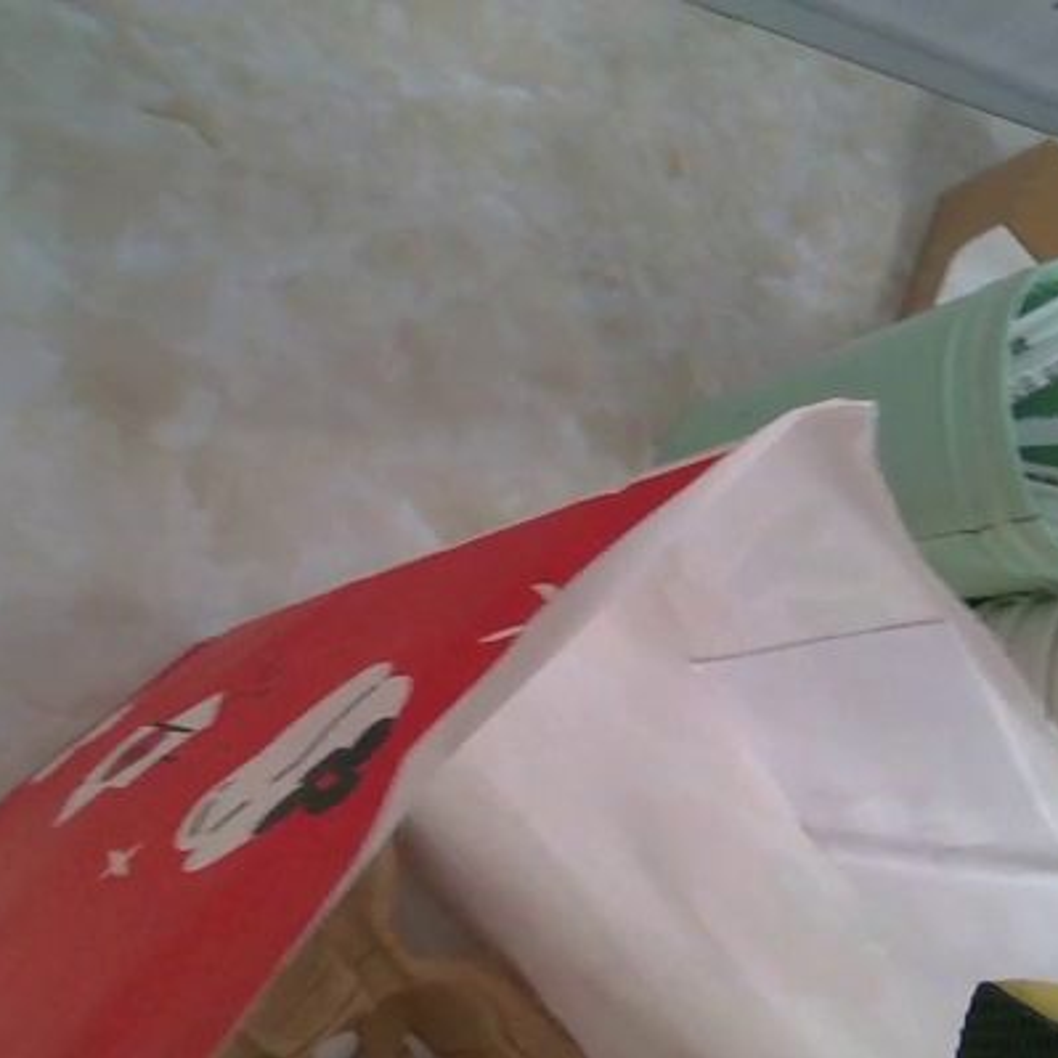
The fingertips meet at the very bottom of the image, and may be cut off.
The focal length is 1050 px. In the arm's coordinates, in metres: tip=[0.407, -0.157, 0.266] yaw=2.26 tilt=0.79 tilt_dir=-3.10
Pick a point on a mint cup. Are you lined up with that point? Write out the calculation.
Mint cup: at (937, 369)
Going straight down, the gripper lands at: (4, 869)
Error right in the picture ≈ 0.244 m
Error up in the picture ≈ 0.156 m
Picture right, in the arm's axes = (cos(yaw), sin(yaw)) = (cos(2.26), sin(2.26)) = (-0.636, 0.772)
Picture up, in the arm's axes = (-sin(yaw), cos(yaw)) = (-0.772, -0.636)
Move = error right × picture right + error up × picture up = 0.244 × (-0.636, 0.772) + 0.156 × (-0.772, -0.636) = (-0.276, 0.089) m
Goal = tip + move = (0.407, -0.157) + (-0.276, 0.089) = (0.131, -0.068) m
Distance to move = √((-0.276)² + 0.089²) = 0.290 m
Lined up (within 0.02 m)? 0.290 ≥ 0.02, so no
